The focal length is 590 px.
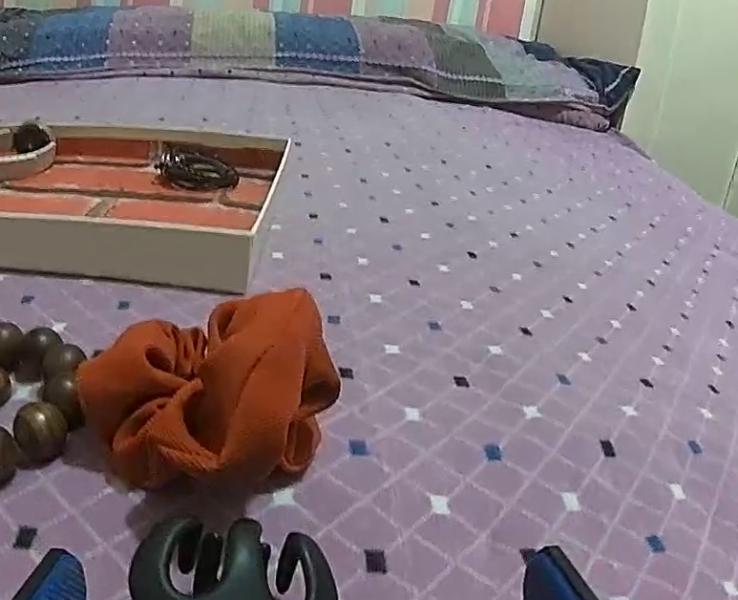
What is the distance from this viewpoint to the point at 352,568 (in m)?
0.16

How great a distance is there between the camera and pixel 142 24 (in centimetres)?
102.5

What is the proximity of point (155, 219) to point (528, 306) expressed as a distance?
0.814 feet

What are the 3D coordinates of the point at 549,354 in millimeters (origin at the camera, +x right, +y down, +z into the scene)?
(94, 26, 298)

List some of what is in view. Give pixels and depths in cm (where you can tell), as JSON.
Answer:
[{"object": "white bangle", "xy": [2, 154]}, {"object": "brick-patterned tray", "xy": [32, 231], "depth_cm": 28.0}, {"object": "dark bracelet", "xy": [195, 166]}, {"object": "striped pillow", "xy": [157, 42], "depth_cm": 102.1}]

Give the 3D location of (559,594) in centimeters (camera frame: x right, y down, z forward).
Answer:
(3.5, 5.0, 9.1)

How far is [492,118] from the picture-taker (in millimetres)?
1052

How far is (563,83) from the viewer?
1.27m

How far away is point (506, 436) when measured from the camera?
0.23m

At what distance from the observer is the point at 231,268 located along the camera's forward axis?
0.30 meters

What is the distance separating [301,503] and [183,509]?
37 millimetres

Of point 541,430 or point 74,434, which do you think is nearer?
point 74,434

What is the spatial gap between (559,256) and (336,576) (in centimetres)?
34.7

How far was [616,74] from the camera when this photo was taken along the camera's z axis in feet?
4.11

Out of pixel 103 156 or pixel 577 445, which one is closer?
pixel 577 445

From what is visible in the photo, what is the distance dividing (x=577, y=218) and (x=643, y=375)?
11.29 inches

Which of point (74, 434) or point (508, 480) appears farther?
point (508, 480)

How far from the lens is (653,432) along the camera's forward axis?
24.6 centimetres
